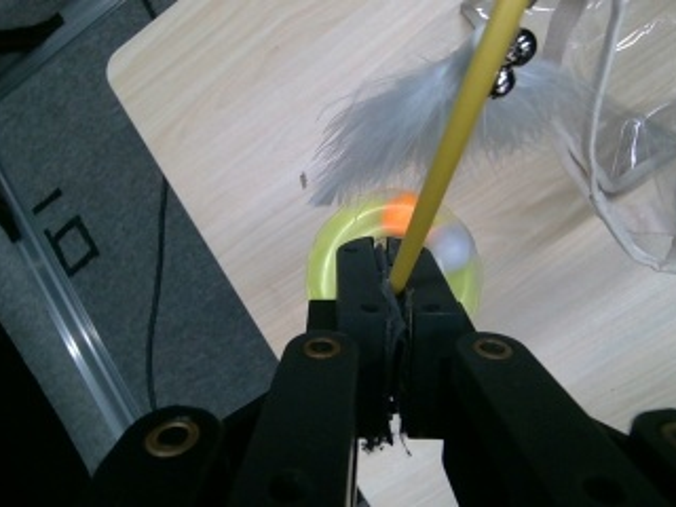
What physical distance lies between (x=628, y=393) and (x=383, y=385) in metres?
0.38

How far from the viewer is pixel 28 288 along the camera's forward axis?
122.2 cm

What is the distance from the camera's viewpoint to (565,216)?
386 millimetres

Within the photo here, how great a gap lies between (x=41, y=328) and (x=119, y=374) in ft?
0.83

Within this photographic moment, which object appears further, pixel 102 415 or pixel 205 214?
pixel 102 415

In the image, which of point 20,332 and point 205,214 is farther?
point 20,332

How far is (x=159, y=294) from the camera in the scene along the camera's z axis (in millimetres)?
1163

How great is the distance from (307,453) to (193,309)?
1158mm

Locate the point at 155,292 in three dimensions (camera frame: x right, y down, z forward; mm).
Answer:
(-464, 99, 1165)

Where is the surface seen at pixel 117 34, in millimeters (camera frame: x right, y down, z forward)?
(-568, -563, 1174)

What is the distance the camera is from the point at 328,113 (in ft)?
1.38

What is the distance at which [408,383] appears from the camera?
8.7cm

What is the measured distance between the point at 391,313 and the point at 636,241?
0.25m

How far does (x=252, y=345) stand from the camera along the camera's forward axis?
44.17 inches

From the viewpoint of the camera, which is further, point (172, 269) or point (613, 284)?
point (172, 269)

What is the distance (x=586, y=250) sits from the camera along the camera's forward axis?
1.257ft

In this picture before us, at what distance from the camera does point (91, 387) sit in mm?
1194

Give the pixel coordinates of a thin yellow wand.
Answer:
(446, 148)
